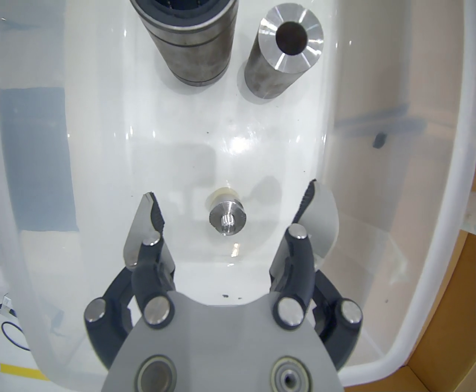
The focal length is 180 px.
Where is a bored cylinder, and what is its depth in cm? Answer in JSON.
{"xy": [280, 51], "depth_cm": 9.5}
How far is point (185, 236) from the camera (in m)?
0.17
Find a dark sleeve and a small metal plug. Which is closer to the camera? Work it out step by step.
Dark sleeve: pixel (193, 41), depth ≈ 8.2 cm
Small metal plug: pixel (227, 219), depth ≈ 11.6 cm
Depths: 8.2 < 11.6
Closer: dark sleeve
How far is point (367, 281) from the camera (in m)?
0.11
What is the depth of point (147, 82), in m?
0.14
